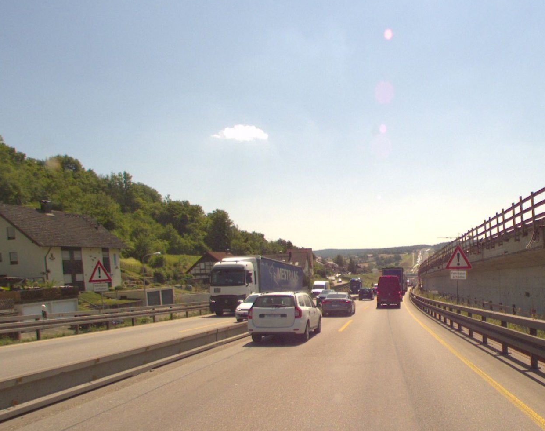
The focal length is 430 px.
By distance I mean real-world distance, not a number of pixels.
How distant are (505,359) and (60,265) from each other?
57033 millimetres

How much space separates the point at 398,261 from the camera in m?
49.0

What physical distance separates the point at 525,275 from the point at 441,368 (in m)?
15.2

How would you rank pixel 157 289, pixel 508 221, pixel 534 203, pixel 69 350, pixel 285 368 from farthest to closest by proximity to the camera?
pixel 157 289
pixel 508 221
pixel 534 203
pixel 69 350
pixel 285 368

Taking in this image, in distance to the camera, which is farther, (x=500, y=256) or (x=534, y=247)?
(x=500, y=256)

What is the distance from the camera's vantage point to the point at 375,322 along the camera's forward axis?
19.8 m

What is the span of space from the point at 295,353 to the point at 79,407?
205 inches

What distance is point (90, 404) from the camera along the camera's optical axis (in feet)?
21.0

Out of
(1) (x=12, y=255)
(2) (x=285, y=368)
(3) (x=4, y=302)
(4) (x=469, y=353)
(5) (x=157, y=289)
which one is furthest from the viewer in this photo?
(5) (x=157, y=289)

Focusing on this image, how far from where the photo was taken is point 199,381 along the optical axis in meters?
7.60

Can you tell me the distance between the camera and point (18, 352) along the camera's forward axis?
45.2 feet

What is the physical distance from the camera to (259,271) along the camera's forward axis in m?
31.0

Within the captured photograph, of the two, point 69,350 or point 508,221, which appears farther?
point 508,221

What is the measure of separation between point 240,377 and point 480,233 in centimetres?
2127

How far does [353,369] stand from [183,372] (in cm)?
333

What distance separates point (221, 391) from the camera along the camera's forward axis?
263 inches

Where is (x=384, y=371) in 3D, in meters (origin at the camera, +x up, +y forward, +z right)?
(-2.87, 7.43, 2.09)

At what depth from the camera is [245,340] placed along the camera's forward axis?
13.9 meters

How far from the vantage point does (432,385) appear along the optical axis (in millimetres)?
6001

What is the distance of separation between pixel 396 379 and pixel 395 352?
3.13 m

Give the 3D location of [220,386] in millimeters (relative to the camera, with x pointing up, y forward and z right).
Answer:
(-2794, 7098, -820)

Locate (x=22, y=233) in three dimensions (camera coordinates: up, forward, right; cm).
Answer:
(-261, 5457, -2617)

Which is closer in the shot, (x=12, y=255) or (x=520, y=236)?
(x=520, y=236)
